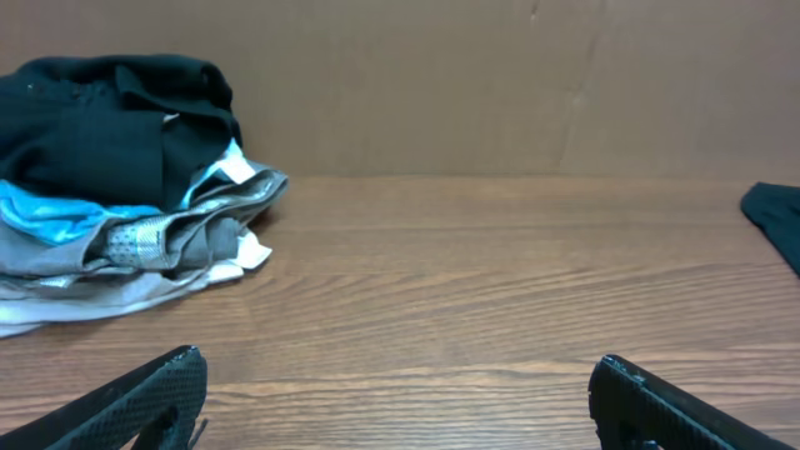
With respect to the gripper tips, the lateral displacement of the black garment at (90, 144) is 22.8 cm to the left.
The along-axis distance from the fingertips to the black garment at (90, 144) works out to 22.0 cm.
